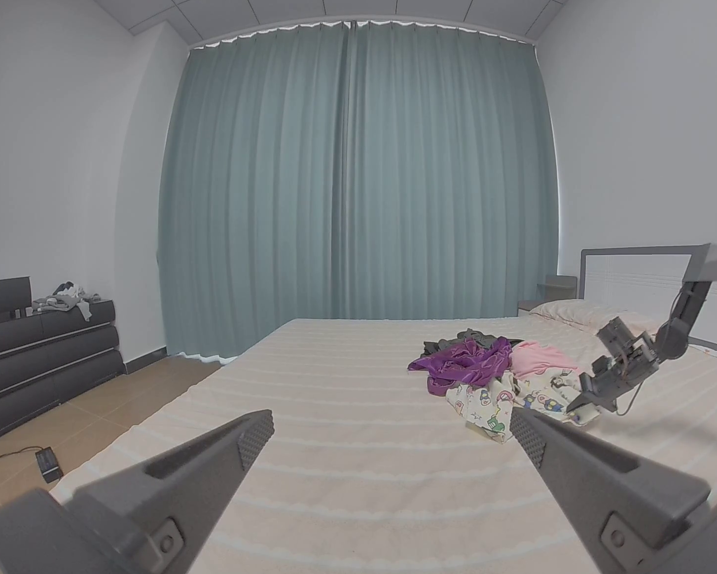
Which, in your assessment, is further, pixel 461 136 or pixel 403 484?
pixel 461 136

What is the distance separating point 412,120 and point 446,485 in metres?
2.05

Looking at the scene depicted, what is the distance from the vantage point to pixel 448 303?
1.75 meters

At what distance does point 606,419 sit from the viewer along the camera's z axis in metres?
0.35

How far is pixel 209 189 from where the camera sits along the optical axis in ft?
5.98

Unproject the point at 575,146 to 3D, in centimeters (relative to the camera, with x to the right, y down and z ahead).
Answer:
(156.5, -105.2, 132.5)

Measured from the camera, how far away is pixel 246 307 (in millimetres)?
1905

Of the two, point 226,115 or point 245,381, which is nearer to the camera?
point 245,381

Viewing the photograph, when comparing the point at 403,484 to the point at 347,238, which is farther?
the point at 347,238

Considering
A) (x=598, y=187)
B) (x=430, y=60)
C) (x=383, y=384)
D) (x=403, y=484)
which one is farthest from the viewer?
(x=430, y=60)

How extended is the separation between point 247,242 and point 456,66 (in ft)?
7.17

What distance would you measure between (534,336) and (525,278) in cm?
96.2

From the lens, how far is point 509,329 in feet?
3.79

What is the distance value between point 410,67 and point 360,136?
0.77 metres

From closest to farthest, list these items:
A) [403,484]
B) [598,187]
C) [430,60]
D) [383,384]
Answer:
1. [403,484]
2. [383,384]
3. [598,187]
4. [430,60]

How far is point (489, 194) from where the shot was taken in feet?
5.47

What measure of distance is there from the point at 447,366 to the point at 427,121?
5.798 feet

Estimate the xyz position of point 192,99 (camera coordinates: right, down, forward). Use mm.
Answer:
(-1521, -1633, 1750)

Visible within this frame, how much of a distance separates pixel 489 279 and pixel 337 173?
52.97 inches

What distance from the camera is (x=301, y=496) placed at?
0.996 ft

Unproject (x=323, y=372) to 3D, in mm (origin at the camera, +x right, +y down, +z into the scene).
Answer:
(-113, 264, 775)

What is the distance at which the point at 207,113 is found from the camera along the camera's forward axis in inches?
69.08

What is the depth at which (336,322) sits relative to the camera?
1.47 metres
